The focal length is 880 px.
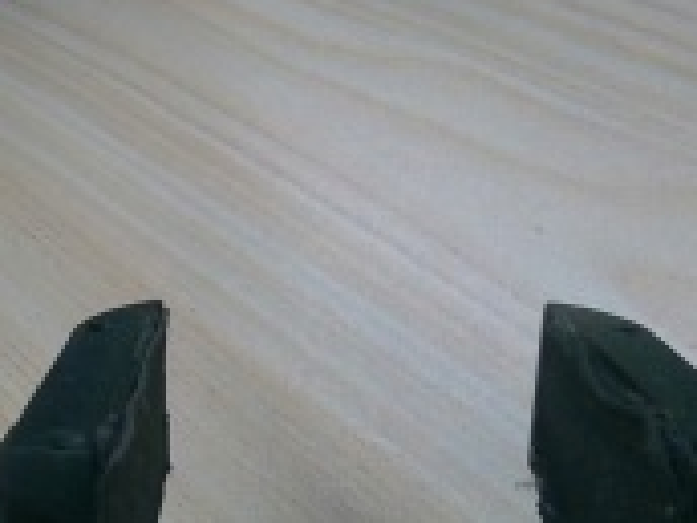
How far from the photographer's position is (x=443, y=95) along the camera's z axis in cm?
19.4

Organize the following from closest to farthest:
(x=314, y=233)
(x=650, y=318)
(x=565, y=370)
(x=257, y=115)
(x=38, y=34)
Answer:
(x=565, y=370), (x=650, y=318), (x=314, y=233), (x=257, y=115), (x=38, y=34)

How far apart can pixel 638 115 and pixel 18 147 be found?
13.6cm

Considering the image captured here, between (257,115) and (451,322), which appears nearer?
(451,322)

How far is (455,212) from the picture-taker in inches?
6.86

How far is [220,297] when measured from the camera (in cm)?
16.9

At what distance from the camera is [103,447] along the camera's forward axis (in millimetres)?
70

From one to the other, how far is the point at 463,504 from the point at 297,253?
5.9 cm

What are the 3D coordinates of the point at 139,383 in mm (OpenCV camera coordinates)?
(-20, 11, 81)

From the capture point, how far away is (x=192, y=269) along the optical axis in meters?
0.174

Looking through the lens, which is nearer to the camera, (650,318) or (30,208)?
(650,318)

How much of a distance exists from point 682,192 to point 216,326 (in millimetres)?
91

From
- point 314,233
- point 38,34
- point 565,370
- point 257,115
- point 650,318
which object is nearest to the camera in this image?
point 565,370

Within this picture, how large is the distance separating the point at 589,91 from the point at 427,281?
57mm

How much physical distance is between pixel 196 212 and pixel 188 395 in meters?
0.043

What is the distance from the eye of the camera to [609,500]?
0.082 m

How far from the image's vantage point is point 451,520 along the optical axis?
138mm

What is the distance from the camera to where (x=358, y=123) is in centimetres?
19.2

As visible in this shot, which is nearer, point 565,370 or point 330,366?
point 565,370

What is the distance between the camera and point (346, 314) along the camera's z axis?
0.537ft

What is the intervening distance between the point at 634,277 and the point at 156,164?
3.98 inches

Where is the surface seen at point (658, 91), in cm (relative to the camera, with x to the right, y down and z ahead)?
(6.2, -3.4, 18.7)

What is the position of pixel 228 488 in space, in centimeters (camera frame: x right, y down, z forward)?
(-2.0, 3.8, 14.6)
